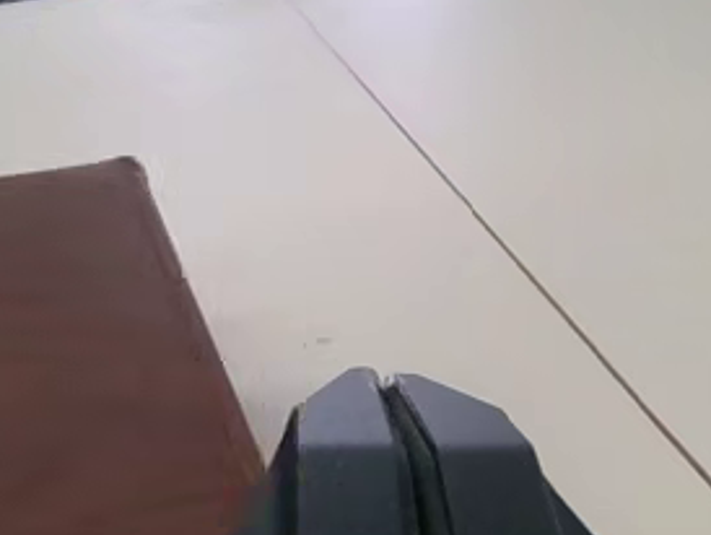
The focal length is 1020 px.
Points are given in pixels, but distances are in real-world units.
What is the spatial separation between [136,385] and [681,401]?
169 mm

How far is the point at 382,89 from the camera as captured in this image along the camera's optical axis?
1.671 feet

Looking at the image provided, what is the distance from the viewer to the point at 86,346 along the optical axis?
0.677 ft

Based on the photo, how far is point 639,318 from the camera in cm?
33.2

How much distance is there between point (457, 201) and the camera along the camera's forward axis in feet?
1.336

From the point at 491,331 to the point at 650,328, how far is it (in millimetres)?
50

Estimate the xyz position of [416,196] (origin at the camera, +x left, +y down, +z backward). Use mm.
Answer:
(-24, -28, -413)

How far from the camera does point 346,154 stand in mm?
450

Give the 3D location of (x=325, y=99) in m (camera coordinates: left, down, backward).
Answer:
(0.016, -0.082, -0.503)

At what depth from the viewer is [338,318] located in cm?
34.2

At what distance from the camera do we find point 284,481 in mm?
75

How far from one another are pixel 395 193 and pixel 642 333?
129 mm

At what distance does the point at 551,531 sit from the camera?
0.227ft

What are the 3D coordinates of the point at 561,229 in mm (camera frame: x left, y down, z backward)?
(-77, -14, -385)

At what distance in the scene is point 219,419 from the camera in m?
0.189

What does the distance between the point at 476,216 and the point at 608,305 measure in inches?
3.02

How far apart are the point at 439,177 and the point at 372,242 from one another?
58 millimetres
